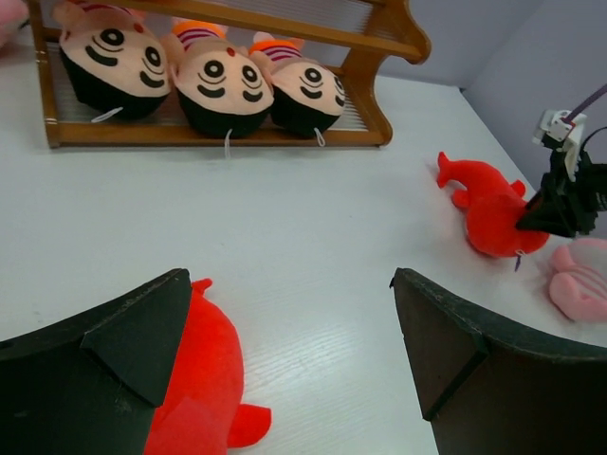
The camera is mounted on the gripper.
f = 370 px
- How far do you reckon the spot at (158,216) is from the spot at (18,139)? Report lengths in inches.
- ~6.5 inches
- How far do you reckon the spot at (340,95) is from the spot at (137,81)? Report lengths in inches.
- ~9.7 inches
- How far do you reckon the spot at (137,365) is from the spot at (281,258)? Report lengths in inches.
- ~13.4 inches
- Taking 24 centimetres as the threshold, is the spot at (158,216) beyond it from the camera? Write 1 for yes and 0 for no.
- 1
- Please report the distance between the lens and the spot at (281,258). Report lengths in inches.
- ~17.4 inches
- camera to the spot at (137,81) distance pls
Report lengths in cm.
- ~38.2 centimetres
